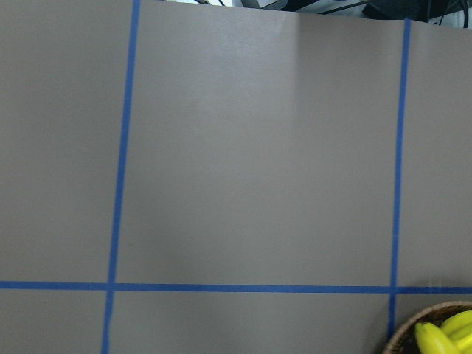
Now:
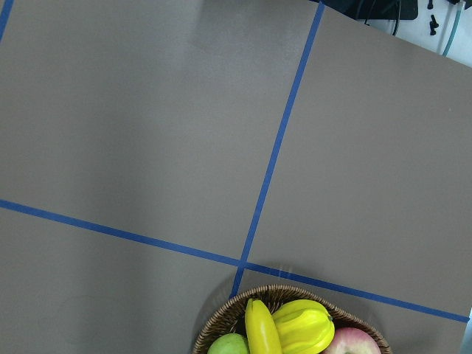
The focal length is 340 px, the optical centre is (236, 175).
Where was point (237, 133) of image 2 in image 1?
[357, 163]
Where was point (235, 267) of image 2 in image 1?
[387, 294]
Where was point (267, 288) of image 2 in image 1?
[432, 309]
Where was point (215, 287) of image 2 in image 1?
[373, 319]
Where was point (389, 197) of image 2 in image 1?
out of view
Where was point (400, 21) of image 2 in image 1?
[464, 12]
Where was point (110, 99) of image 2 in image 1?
[234, 161]
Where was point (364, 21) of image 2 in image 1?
[433, 21]
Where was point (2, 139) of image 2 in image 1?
[147, 224]
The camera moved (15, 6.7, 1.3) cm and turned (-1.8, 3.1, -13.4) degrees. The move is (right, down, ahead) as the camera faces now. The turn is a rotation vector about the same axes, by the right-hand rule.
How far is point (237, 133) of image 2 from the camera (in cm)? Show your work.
Match in image 1: (357, 163)
Lens distortion: small
With the camera's turn undone = (357, 163) rotated by (1.8, -3.1, 13.4) degrees = (338, 178)
Disparity in x = 338 - 237 = 101 px
Pixels from centre = 338 - 236 = 102 px
Depth = (focal length × move right - pixels from centre × move ahead) / disparity = (340 × 15 - 102 × 1.3) / 101 = (5100 - 132.6) / 101 = 4967.4 / 101 = 49.2 cm
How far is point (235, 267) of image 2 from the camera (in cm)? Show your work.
Match in image 1: (387, 294)
Lens distortion: small
With the camera's turn undone = (387, 294) rotated by (1.8, -3.1, 13.4) degrees = (335, 309)
Disparity in x = 335 - 235 = 100 px
Pixels from centre = 335 - 236 = 99 px
Depth = (focal length × move right - pixels from centre × move ahead) / disparity = (340 × 15 - 99 × 1.3) / 100 = (5100 - 128.7) / 100 = 4971.3 / 100 = 49.7 cm
